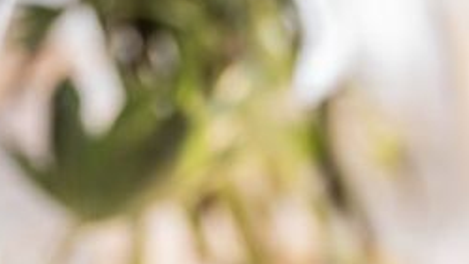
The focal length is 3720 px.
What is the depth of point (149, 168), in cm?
116.2
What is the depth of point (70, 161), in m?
1.157
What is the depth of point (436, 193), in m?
1.282
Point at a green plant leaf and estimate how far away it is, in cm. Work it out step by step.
Pixel: (106, 155)
Edges: (29, 176), (189, 131)
Apparent size = √((189 − 29)² + (176 − 131)²) = 166 px
Physical size ≈ 5.2 cm
Depth = focal length × physical size / apparent size = 3720 × 5.2 / 166 = 116.5 cm
